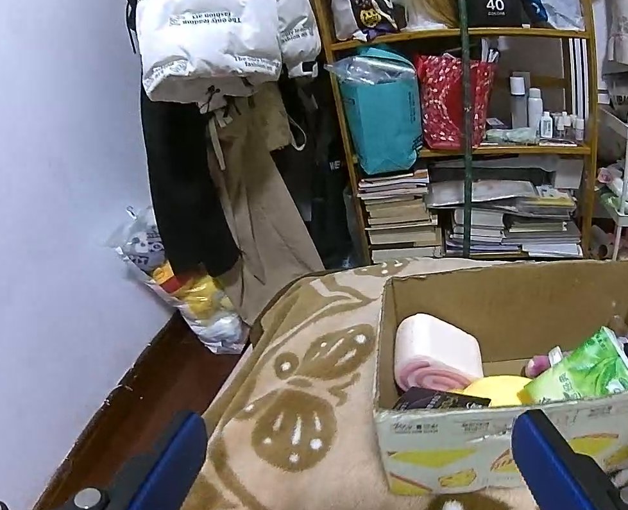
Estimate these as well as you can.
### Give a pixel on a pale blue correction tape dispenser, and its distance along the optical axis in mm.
Not in the image

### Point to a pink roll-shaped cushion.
(437, 351)

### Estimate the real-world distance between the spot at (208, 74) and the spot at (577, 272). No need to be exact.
632 mm

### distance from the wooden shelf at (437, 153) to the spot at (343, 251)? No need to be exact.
418 mm

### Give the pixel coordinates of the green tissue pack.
(584, 370)

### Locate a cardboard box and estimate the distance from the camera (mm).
(460, 449), 209 mm

